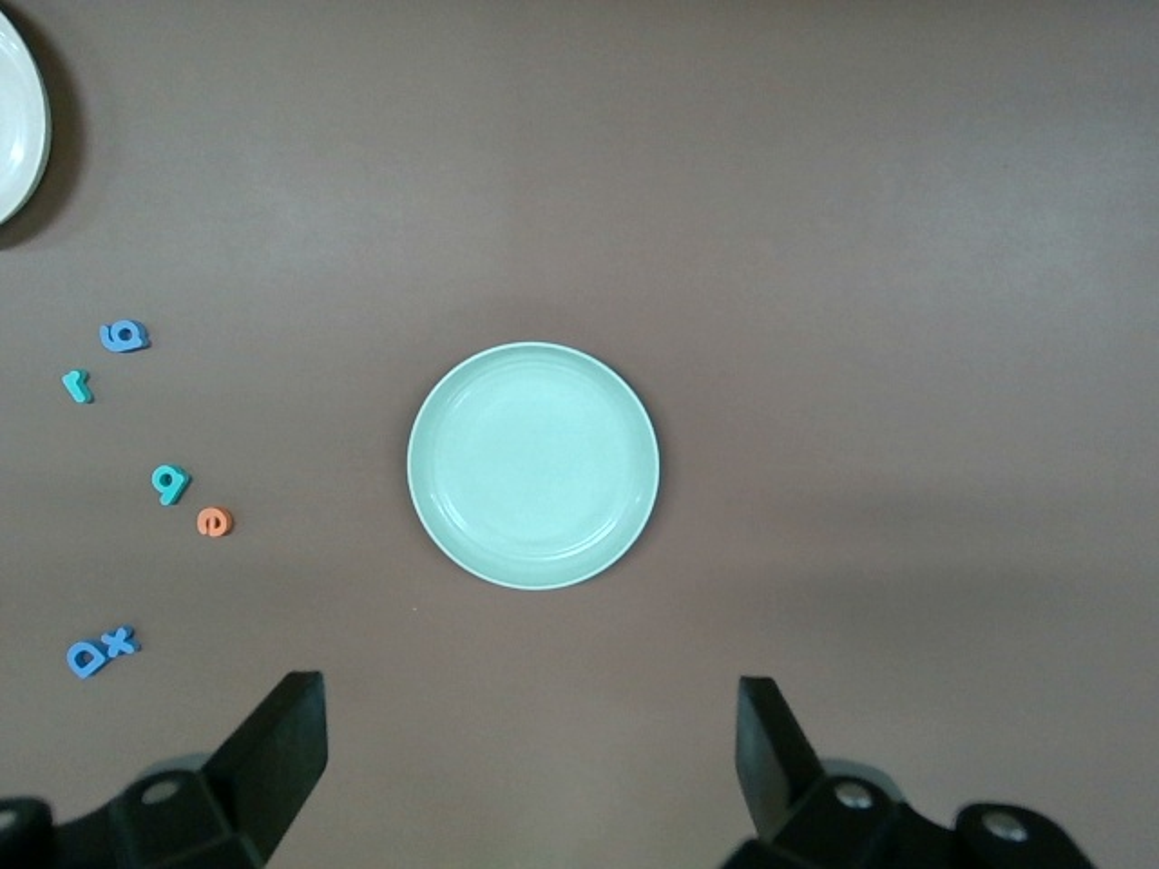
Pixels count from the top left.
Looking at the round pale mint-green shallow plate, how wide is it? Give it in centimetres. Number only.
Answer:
19.8
